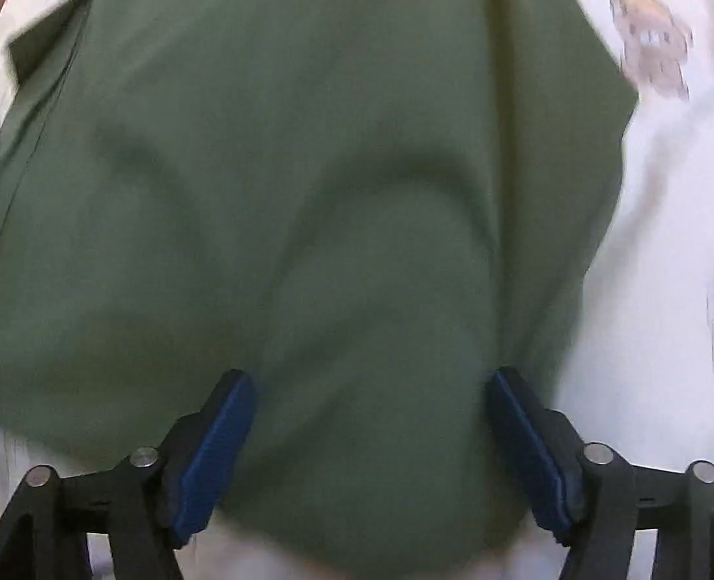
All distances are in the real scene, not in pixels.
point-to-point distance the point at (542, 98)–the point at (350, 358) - 9.1 cm
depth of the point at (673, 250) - 10.4 cm
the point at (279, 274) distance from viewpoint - 10.7 cm
